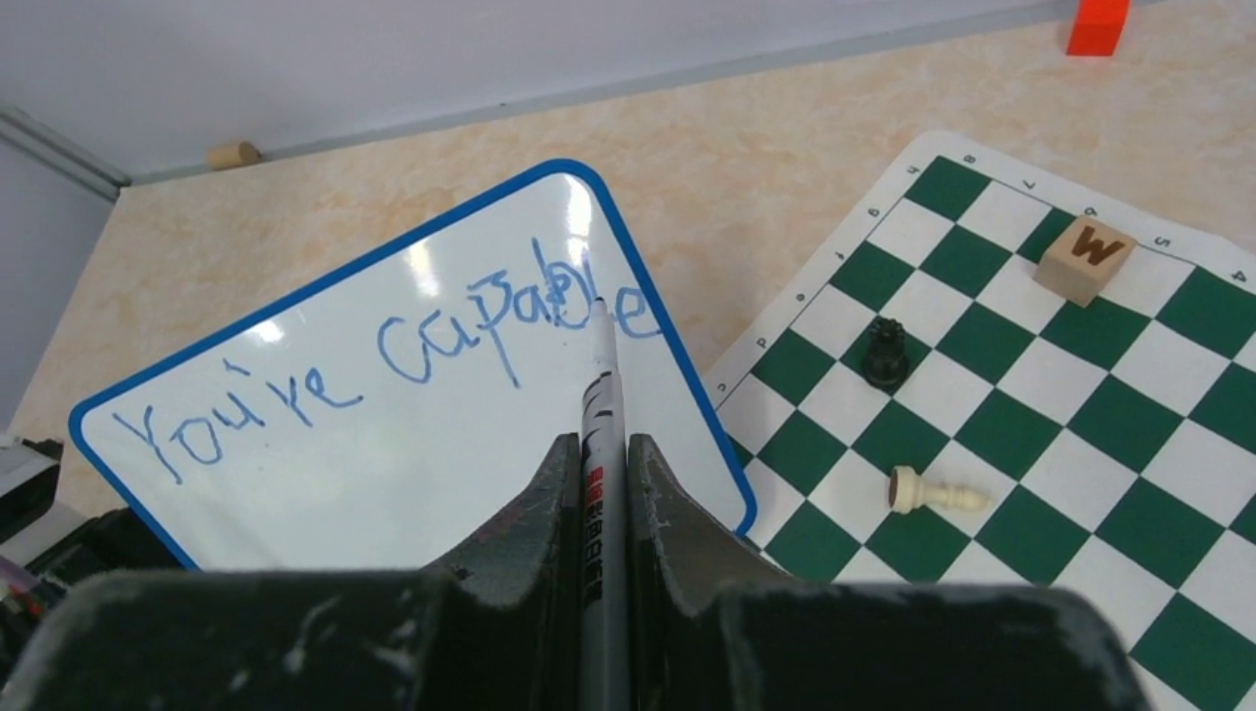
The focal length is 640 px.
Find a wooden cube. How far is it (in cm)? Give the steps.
Pixel: (1079, 265)
Edges: (1058, 240), (1110, 279)
Apparent span = sqrt((1110 - 1058)**2 + (279 - 240)**2) = 65 px
Real span ~ 3.1 cm
Depth = focal length * real span / apparent span = 640 * 3.1 / 65 = 30.5 cm
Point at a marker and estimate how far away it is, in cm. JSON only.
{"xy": [603, 455], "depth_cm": 12.6}
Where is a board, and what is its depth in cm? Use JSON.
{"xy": [1070, 408], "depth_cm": 32.4}
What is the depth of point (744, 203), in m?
0.440
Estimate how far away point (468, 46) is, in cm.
52.1
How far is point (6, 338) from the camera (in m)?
0.661
